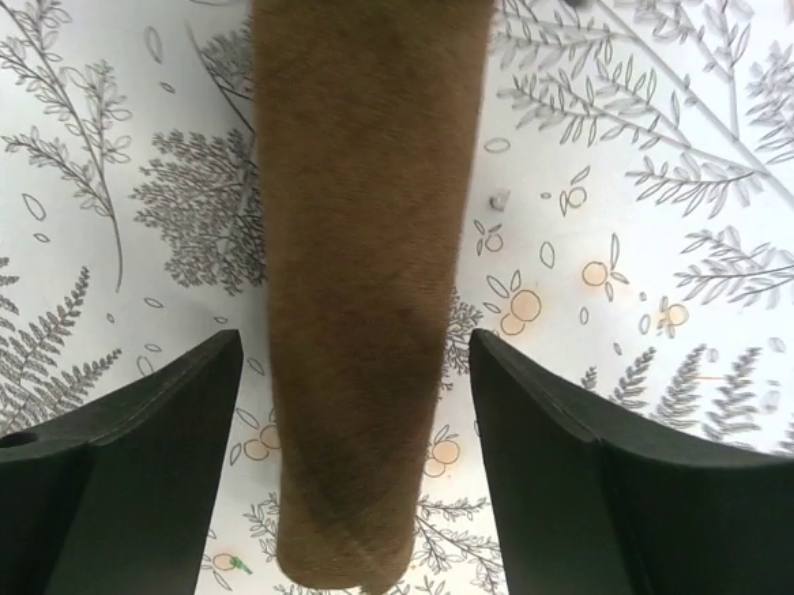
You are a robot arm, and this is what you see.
Prompt: Tool tip moves 6 centimeters along its heading. Still short of the brown cloth napkin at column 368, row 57 afterwards? (Y/N)
Response: N

Prompt: Sideways, where's the brown cloth napkin compared to the fingertips?
Response: right 0.3 centimeters

